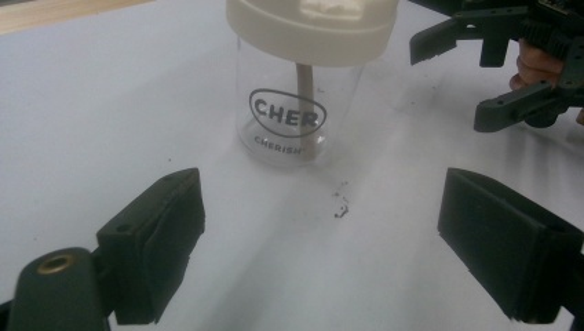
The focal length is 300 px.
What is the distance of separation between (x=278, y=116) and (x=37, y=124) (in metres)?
0.163

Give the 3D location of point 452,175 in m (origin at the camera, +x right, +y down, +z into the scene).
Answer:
(0.049, 0.003, 0.089)

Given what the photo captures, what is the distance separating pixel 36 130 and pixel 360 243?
8.56 inches

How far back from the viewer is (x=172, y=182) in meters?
0.086

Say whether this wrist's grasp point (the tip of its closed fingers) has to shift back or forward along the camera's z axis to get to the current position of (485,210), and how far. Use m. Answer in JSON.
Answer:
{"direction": "back", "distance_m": 0.035}

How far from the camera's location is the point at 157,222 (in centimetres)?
7.0

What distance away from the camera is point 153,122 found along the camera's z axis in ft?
0.697

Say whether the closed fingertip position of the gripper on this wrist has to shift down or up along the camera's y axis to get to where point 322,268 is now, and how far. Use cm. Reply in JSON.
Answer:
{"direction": "down", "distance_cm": 4.9}

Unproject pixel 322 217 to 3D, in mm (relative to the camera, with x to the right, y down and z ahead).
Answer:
(20, 32, 183)

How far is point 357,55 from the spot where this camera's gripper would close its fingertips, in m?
0.065

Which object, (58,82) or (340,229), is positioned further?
(58,82)

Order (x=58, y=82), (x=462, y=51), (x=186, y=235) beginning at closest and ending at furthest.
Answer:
(x=186, y=235)
(x=58, y=82)
(x=462, y=51)

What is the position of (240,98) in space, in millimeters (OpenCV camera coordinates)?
(-30, -39, 177)

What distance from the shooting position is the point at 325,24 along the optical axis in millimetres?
123

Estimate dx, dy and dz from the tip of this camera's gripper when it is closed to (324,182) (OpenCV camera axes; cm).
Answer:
(1.2, 0.5, 8.9)

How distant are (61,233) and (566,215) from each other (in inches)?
12.94

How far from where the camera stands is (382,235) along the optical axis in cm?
18.2

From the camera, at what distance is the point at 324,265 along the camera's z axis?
16.3 centimetres

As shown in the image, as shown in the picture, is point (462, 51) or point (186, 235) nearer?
point (186, 235)

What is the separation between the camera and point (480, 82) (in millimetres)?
336

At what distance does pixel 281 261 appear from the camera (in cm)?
16.0

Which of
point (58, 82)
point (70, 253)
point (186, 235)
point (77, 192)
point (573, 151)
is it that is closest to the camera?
point (70, 253)

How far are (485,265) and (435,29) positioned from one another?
0.726 feet

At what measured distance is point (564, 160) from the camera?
26.5cm

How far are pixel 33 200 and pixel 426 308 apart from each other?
21.8cm

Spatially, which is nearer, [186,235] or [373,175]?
[186,235]

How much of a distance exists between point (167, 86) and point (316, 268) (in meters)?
0.184
